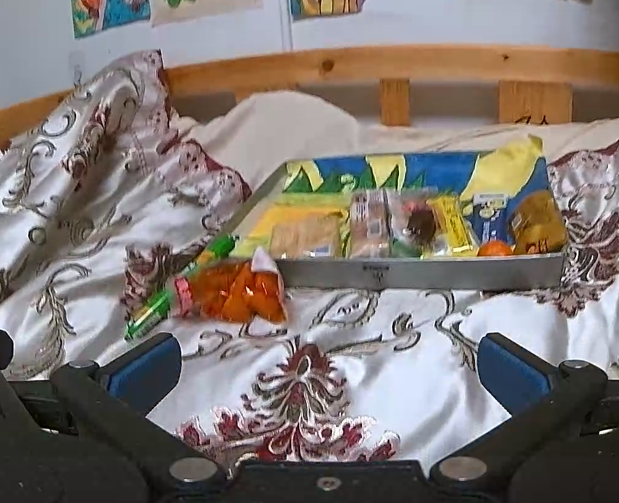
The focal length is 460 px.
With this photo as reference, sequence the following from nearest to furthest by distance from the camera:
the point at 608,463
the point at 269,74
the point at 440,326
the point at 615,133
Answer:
the point at 608,463 < the point at 440,326 < the point at 615,133 < the point at 269,74

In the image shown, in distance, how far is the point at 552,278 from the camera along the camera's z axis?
1.167 ft

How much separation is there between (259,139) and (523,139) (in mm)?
383

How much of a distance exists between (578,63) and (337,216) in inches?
17.55

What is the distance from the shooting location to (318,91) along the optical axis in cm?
73.4

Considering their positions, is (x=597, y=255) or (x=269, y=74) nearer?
(x=597, y=255)

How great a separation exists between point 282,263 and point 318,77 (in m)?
0.411

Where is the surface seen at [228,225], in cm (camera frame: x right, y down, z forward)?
(-9.3, -2.9, 52.6)

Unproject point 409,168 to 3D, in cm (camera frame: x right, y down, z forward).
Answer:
(13.3, -11.1, 59.8)

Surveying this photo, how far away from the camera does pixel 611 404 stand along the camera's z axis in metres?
0.073

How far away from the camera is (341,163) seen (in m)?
0.637

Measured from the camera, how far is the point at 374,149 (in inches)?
25.70

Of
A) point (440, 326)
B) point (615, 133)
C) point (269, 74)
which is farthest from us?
point (269, 74)

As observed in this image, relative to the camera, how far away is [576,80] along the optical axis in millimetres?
578

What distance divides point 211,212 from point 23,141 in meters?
0.329

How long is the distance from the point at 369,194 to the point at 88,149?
0.365m

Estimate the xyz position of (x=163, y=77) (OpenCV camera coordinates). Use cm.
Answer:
(-27.1, -31.6, 77.5)

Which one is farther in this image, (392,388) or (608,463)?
(392,388)

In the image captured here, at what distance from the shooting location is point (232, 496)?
0.053 m

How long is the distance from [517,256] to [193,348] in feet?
0.932

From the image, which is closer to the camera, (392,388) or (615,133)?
(392,388)

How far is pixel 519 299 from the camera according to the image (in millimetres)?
336

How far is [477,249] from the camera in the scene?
1.333 feet
